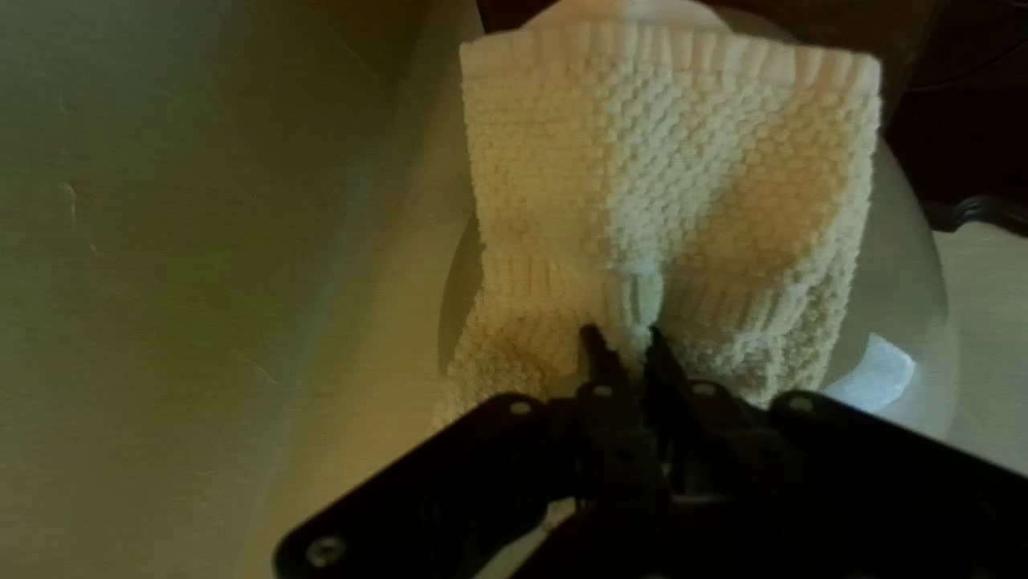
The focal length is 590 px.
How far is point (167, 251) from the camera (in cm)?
35.2
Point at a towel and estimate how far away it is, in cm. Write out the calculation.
Location: (666, 162)
Edges: (475, 206), (865, 225)
Apparent span = √((865 - 475)² + (225 - 206)²) = 390 px
Physical span ≈ 10.3 cm
Depth = focal length × physical span / apparent span = 590 × 10.3 / 390 = 15.6 cm
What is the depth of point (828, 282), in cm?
15.9
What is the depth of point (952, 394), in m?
0.233
